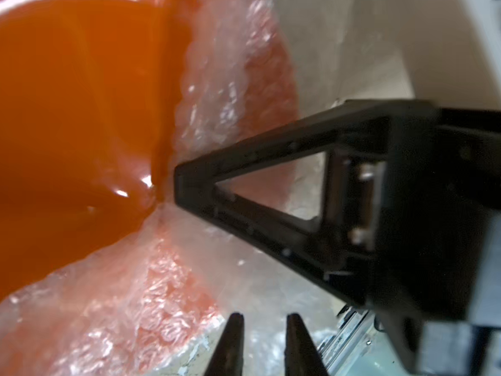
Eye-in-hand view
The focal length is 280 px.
[request] In a straight line, how far is the orange plate at pixel x=14, y=118 from the fingertips (millimetres)? A rough figure will do. Tell me briefly.
[reply] From the fingertips, the distance to the orange plate at pixel x=14, y=118 comes to 97 mm.
